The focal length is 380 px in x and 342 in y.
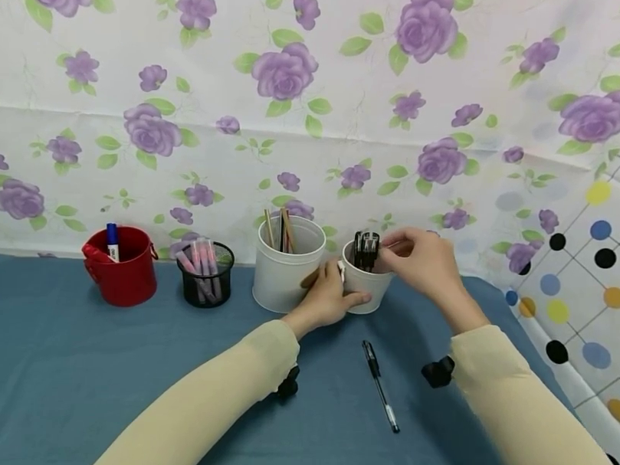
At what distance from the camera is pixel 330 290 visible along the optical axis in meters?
0.57

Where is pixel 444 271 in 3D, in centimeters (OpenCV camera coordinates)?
(16.6, 5.5, 49.0)

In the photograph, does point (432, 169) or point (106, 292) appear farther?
point (432, 169)

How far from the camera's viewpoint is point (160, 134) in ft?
1.80

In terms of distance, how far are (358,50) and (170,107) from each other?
270mm

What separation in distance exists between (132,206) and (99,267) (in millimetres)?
137

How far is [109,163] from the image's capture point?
557 mm

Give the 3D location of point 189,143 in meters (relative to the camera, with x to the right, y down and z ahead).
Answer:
(-0.184, -0.150, 0.564)

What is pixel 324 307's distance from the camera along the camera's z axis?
530mm

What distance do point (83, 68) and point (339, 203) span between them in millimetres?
436

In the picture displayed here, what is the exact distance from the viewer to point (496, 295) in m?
0.79

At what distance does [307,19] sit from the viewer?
490 millimetres

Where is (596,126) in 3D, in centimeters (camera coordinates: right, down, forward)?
(40.9, -16.9, 59.6)

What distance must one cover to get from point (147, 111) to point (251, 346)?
1.278ft

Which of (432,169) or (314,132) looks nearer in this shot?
(314,132)

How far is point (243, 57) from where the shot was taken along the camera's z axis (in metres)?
0.50

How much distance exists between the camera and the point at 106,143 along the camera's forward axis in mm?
539

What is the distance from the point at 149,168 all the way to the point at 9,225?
0.28m

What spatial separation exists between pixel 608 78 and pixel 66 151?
0.77 m

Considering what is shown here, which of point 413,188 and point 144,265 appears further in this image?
point 413,188

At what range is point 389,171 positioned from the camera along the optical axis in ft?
2.08
